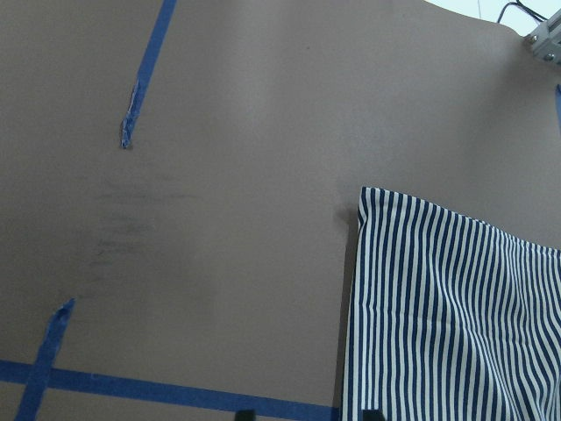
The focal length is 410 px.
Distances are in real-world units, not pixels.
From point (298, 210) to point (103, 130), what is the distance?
14.5 centimetres

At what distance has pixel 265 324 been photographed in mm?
260

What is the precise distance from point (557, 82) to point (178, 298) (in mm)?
453

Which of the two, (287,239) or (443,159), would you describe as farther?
(443,159)

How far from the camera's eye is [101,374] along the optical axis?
0.740ft

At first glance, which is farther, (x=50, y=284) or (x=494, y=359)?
(x=494, y=359)

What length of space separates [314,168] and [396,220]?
7.3 centimetres

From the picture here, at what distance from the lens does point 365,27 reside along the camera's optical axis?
38.7 cm

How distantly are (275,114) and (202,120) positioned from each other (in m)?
0.06

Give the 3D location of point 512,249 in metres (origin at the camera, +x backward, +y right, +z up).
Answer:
(-0.333, 0.189, -0.030)

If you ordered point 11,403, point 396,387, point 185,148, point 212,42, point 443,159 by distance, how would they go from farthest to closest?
point 443,159, point 212,42, point 185,148, point 396,387, point 11,403

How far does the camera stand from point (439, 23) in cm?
42.1

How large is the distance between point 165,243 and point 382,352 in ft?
0.53

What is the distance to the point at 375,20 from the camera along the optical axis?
39.5cm

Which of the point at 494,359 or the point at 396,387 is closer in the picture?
the point at 396,387

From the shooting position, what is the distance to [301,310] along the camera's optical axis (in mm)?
270

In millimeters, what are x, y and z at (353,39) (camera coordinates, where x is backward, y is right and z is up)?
(-377, 67, 161)

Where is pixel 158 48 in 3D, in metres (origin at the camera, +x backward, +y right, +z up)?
(-0.314, -0.095, 0.127)

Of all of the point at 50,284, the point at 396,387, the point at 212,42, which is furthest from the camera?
the point at 212,42

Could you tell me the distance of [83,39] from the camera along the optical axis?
300 millimetres

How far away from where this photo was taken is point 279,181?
0.30 metres

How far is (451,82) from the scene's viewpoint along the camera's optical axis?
0.39 meters
